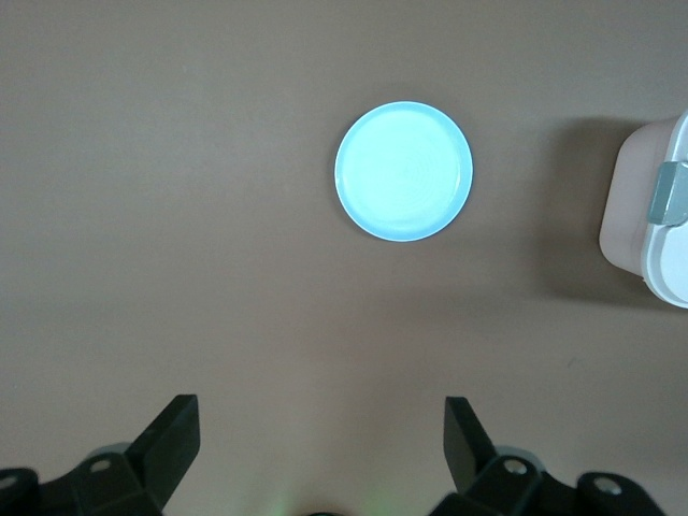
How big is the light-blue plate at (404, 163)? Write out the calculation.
Physical size ≈ 18.5 cm
Opposite edges: (354, 220), (453, 122)
Size in pixels = sqrt((453 - 354)^2 + (220 - 122)^2) = 139 px
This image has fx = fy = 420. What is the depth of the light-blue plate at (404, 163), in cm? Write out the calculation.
Distance from the camera = focal length * physical size / size in pixels = 420 * 18.5 / 139 = 55.9 cm
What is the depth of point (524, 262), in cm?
60.1
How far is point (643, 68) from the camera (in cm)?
55.0
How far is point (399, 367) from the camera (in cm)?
63.3
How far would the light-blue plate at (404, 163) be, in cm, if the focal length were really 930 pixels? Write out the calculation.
Distance from the camera = focal length * physical size / size in pixels = 930 * 18.5 / 139 = 123.8 cm
